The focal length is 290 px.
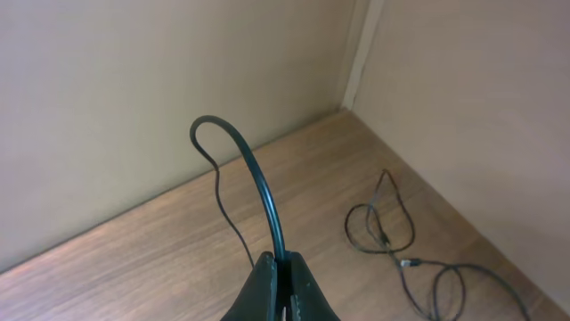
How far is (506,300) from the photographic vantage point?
463 millimetres

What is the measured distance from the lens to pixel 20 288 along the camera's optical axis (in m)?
0.456

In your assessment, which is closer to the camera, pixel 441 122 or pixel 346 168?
pixel 441 122

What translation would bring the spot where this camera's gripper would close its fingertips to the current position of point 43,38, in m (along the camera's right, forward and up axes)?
(-0.245, 0.199, 0.159)

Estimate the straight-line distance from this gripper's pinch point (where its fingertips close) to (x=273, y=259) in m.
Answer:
0.009

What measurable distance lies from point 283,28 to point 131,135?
29.0 centimetres

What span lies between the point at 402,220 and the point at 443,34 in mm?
323

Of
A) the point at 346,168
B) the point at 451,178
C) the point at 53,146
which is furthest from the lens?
the point at 346,168

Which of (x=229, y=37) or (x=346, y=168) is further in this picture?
(x=346, y=168)

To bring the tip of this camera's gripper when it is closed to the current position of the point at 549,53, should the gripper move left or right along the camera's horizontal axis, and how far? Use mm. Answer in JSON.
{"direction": "right", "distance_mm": 313}

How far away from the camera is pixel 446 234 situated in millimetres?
527

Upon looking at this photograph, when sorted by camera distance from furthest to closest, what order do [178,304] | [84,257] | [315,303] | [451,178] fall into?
1. [451,178]
2. [84,257]
3. [178,304]
4. [315,303]

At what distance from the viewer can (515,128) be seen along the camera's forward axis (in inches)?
15.77

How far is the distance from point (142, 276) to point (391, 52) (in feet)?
1.916

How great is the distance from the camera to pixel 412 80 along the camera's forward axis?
1.684 ft

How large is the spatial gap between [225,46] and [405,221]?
1.438 ft

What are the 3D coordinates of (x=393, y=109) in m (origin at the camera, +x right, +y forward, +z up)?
(0.226, 0.585, 0.103)

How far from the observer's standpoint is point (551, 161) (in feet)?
1.247

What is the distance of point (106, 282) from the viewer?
1.525ft

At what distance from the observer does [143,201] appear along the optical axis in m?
0.557

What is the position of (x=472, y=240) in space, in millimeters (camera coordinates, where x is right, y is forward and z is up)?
(347, 521, -146)

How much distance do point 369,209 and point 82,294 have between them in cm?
50.8

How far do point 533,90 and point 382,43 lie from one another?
254 mm

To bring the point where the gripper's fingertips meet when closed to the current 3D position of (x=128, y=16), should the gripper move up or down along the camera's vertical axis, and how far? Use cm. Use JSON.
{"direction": "up", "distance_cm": 19.7}

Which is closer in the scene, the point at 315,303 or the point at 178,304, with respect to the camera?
the point at 315,303

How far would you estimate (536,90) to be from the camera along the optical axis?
1.182ft

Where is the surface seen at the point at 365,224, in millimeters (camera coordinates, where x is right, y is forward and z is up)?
(155, 535, -119)
